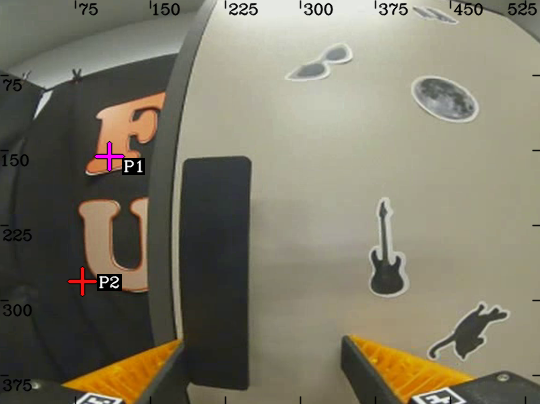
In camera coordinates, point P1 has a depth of 0.747 m.
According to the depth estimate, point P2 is 0.714 m from the camera.
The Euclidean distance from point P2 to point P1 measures 0.458 m.
